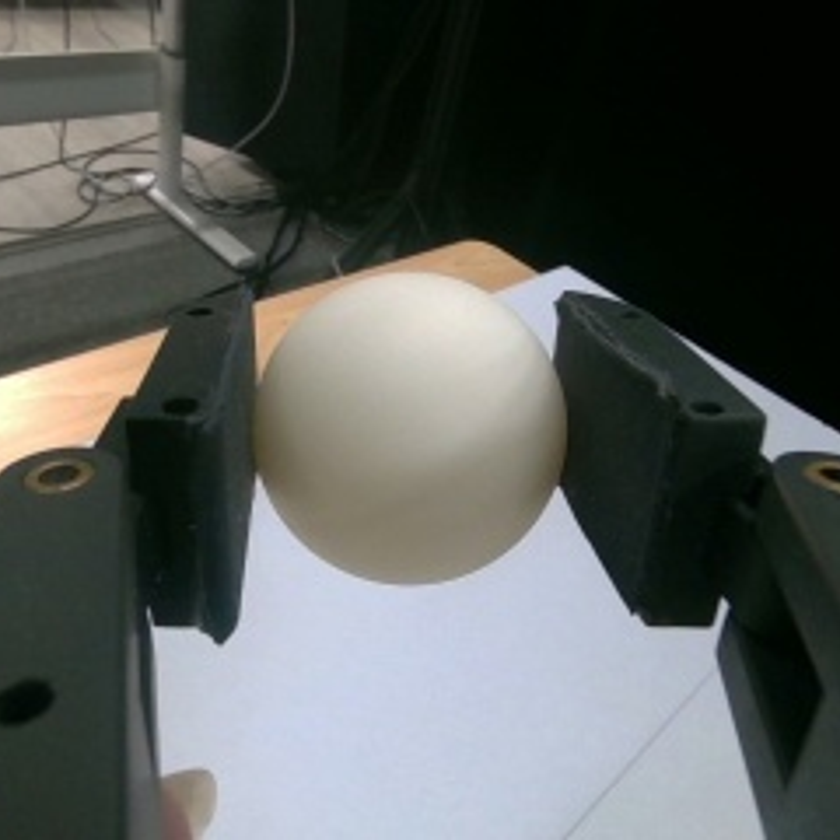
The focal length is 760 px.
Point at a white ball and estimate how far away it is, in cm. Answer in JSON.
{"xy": [411, 421], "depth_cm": 9.8}
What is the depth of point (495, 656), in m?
0.363
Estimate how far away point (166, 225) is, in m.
2.041
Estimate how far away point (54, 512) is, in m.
0.071
